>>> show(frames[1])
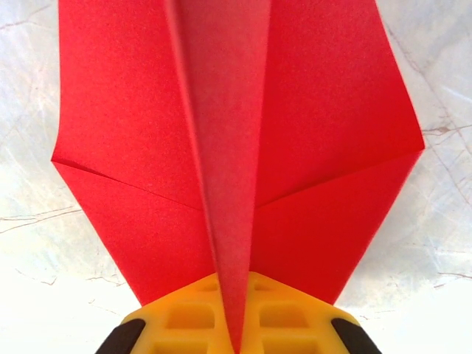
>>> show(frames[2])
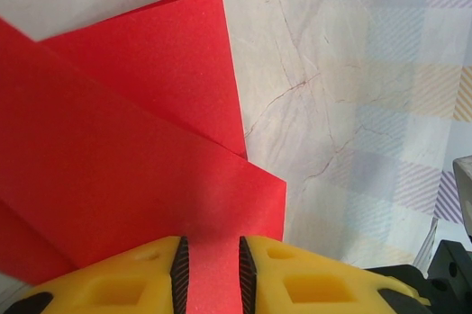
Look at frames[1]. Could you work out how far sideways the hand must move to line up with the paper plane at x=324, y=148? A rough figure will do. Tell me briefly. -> About 2 centimeters to the right, I think.
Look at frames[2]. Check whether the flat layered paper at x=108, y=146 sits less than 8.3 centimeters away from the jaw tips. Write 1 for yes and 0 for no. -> 1
